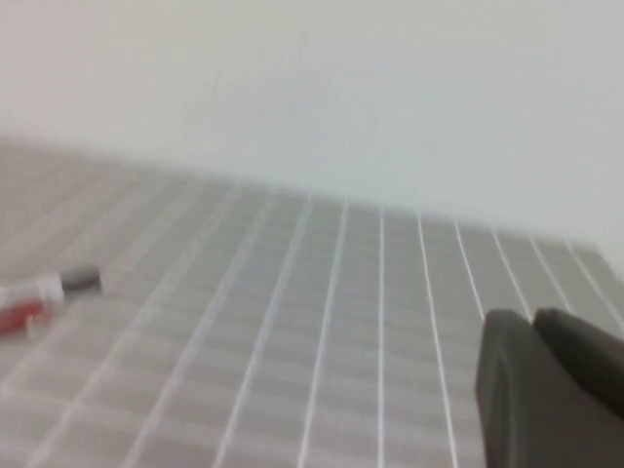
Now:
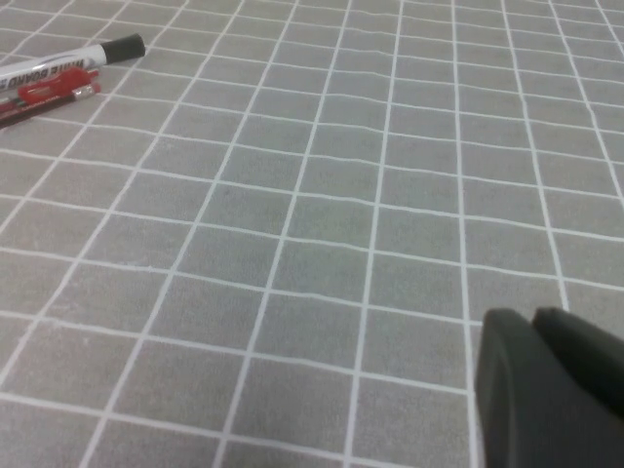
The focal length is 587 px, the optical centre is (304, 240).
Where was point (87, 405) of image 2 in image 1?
out of view
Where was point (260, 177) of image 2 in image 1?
[199, 418]
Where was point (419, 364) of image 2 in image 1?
out of view
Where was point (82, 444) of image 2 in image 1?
out of view
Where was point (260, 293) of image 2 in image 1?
out of view
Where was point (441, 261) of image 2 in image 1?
out of view
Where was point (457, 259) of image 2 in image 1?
out of view
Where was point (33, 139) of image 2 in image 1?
out of view
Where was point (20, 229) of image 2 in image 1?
out of view
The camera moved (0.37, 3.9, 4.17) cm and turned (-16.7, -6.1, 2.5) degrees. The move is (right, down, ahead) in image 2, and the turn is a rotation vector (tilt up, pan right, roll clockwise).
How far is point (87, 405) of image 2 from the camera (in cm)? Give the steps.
Match in image 1: out of view, so can't triangulate
Depth by eye ~ 23.9 cm
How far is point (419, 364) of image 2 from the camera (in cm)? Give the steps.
Match in image 1: out of view, so can't triangulate
Depth by eye ~ 26.1 cm
